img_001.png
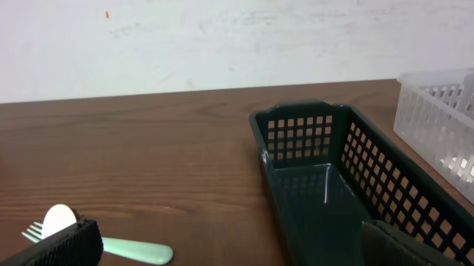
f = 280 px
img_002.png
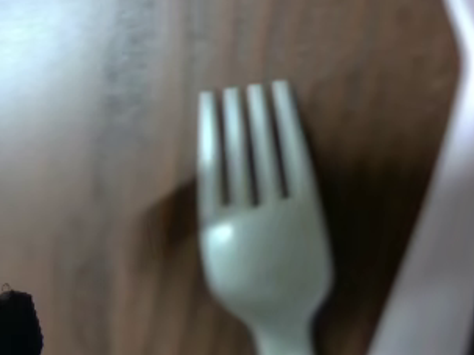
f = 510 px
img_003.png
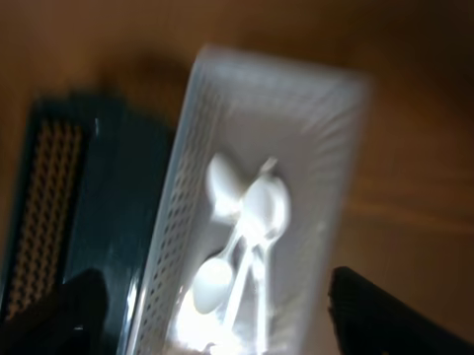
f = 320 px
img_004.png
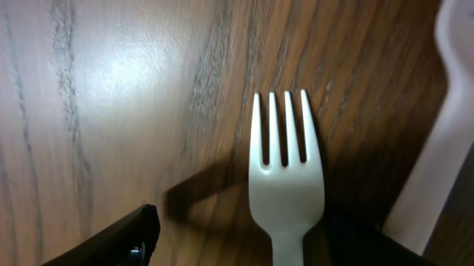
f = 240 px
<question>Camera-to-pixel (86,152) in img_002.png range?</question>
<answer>116 millimeters.</answer>
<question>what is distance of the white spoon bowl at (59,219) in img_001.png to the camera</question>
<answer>299 millimeters.</answer>
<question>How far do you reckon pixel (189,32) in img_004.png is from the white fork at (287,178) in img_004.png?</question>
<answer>60 millimeters.</answer>
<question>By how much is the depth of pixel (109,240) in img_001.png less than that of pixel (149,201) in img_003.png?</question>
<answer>54 millimeters.</answer>
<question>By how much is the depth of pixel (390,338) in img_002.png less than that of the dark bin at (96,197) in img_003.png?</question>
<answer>218 millimeters.</answer>
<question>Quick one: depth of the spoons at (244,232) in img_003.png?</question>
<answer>336 millimeters.</answer>
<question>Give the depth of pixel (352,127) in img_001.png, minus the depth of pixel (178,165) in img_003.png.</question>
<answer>78 millimeters.</answer>
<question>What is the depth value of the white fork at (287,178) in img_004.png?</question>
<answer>86 millimeters.</answer>
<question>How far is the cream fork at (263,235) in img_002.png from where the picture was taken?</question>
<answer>113 millimeters.</answer>
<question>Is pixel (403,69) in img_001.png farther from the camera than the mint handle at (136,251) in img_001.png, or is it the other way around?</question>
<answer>Pixel (403,69) in img_001.png.</answer>
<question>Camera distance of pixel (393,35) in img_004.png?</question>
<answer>72 millimeters.</answer>
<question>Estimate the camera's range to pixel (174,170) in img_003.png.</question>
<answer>259 millimeters.</answer>
